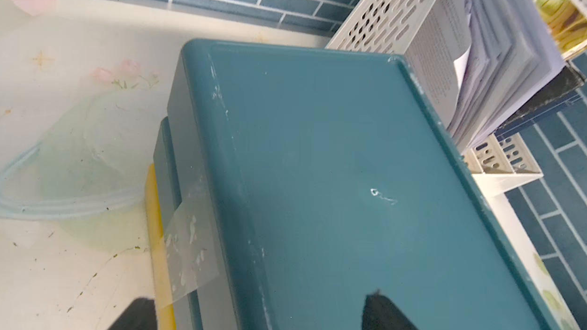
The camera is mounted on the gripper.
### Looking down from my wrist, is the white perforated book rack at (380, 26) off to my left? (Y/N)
N

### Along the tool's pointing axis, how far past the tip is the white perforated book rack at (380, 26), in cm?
39.8 cm

